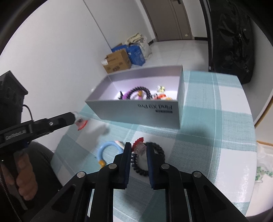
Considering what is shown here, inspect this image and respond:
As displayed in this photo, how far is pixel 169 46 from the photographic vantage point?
152.1 cm

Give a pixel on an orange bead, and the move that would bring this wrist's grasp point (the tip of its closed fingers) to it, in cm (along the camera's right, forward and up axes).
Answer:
(102, 163), offset (-6.3, 3.0, -3.9)

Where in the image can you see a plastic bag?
(262, 167)

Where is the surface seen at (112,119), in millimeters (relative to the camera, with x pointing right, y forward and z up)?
(-55, 215, -3)

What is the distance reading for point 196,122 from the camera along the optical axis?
0.153 m

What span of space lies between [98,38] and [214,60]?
119.8cm

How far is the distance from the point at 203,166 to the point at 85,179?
0.444 ft

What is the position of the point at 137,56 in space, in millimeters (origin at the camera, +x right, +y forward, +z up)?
(-18, 1168, 780)

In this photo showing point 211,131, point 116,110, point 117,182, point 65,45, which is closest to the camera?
point 117,182

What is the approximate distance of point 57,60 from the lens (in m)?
0.620

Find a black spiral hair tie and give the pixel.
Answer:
(157, 150)

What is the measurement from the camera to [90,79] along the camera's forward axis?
3.273ft

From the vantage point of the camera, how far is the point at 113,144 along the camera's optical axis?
17.1cm

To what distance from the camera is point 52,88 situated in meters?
0.667

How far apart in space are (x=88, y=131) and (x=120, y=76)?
0.502 feet

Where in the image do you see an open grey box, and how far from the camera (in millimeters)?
(136, 111), 159 millimeters

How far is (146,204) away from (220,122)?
165mm

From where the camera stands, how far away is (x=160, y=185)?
0.210 ft

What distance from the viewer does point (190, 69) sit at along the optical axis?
0.931m

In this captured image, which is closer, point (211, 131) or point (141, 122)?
point (211, 131)

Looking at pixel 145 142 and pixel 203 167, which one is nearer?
pixel 203 167
